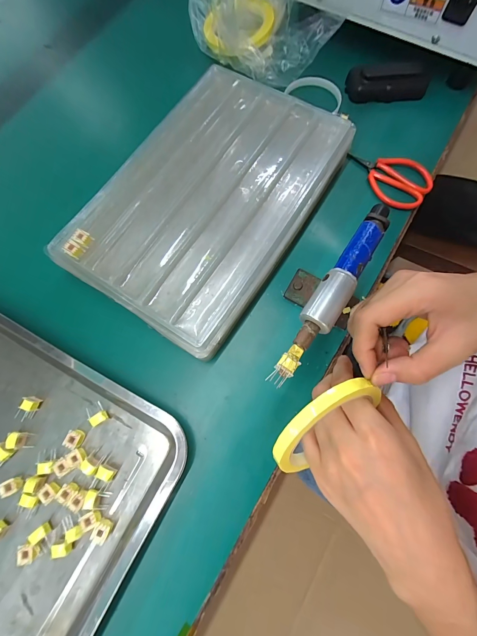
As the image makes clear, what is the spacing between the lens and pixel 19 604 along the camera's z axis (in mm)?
261

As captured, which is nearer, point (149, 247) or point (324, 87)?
point (149, 247)

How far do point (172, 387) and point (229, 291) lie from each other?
0.125 meters

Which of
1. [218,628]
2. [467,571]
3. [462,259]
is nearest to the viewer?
[467,571]

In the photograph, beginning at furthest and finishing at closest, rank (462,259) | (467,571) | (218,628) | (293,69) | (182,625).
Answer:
(218,628) → (462,259) → (293,69) → (182,625) → (467,571)

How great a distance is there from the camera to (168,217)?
327 millimetres

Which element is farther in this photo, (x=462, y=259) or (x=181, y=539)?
(x=462, y=259)

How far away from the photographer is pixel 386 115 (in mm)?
424

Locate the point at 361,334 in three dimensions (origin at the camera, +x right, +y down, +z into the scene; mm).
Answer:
(90, 12, 204)

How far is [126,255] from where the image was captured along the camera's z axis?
0.314 meters

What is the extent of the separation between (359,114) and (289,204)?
24.1 centimetres

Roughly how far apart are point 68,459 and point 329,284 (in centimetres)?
30.3

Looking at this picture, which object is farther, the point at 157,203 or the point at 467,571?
the point at 157,203

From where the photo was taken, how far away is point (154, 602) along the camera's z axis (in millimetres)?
263

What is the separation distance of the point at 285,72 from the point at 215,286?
348 millimetres

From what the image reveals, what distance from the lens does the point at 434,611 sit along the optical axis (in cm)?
18.7

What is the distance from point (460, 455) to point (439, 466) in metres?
0.047

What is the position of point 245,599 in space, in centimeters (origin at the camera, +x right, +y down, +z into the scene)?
(1.9, 81.2, 81.1)

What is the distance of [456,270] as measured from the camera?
0.652 m

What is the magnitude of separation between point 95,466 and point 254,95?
473 millimetres

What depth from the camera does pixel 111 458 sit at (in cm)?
29.4

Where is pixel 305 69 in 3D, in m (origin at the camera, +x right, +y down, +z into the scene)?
(0.094, -0.349, 0.395)

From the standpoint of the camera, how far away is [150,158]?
1.141ft
